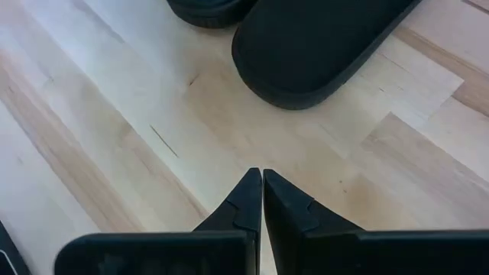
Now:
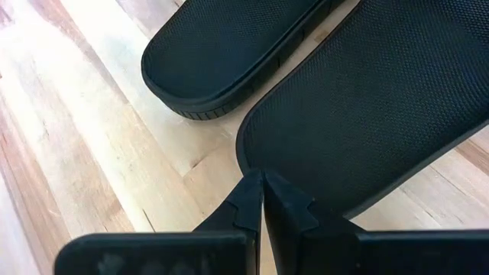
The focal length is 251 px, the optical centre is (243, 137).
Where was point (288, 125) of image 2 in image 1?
[265, 29]
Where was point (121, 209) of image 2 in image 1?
[131, 129]
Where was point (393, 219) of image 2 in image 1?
[356, 96]
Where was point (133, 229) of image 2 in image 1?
[145, 143]
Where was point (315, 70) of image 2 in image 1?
out of view
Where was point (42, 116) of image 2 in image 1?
[43, 66]
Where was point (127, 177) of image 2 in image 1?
[134, 103]
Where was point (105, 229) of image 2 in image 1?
[121, 148]
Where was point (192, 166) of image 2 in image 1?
[189, 84]
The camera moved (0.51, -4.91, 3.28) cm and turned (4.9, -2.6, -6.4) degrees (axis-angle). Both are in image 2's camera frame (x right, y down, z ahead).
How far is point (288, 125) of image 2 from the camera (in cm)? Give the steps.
Match in image 1: (265, 29)
Lens distortion: small
With the camera's turn undone = (265, 29) rotated by (-4.9, 2.6, 6.4) degrees = (286, 57)
Parallax in y = 57 - 125 = -68 px
Pixels from centre = 57 - 137 = -80 px
Depth = (focal length × move down - pixels from centre × move ahead) / parallax = (251 × (-4.91) - (-80) × 3.28) / (-68) = (-1232.41 - (-262.4)) / (-68) = -970.01 / (-68) = 14.3 cm
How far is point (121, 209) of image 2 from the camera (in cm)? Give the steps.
Match in image 1: (131, 129)
Lens distortion: small
With the camera's turn undone = (131, 129) rotated by (-4.9, 2.6, 6.4) degrees = (145, 139)
Parallax in y = 139 - 209 = -70 px
Pixels from centre = 139 - 137 = 2 px
Depth = (focal length × move down - pixels from centre × move ahead) / parallax = (251 × (-4.91) - 2 × 3.28) / (-70) = (-1232.41 - 6.56) / (-70) = -1238.97 / (-70) = 17.7 cm
